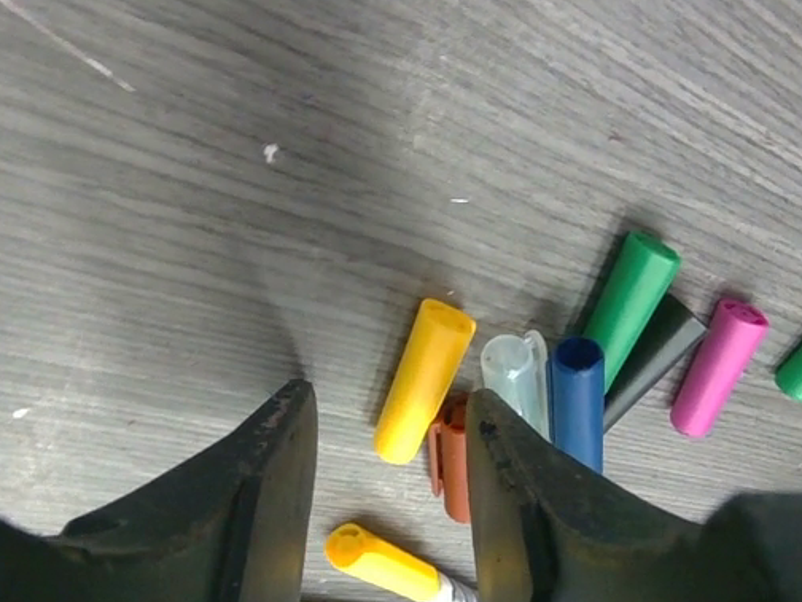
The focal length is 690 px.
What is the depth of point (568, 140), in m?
0.127
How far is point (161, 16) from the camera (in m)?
0.096
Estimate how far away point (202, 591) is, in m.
0.067
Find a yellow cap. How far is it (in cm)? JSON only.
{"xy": [443, 325], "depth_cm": 13.3}
